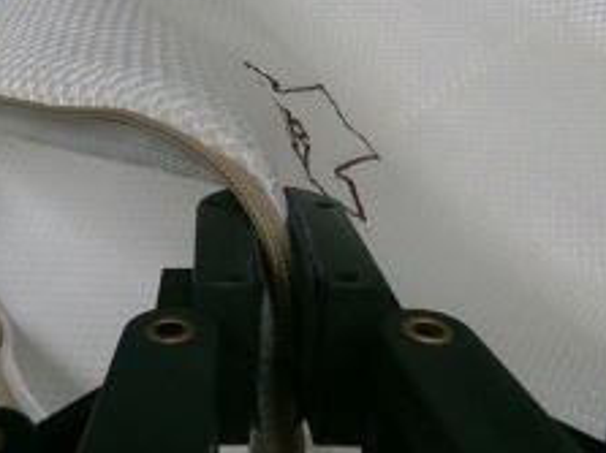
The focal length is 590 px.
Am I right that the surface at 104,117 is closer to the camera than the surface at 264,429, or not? no
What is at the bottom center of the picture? Dark gripper jaws
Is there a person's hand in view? No, there is no hand in view.
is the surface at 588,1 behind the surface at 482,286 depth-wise yes
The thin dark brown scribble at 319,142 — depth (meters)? 0.235 metres
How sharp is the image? Slightly soft and low-resolution
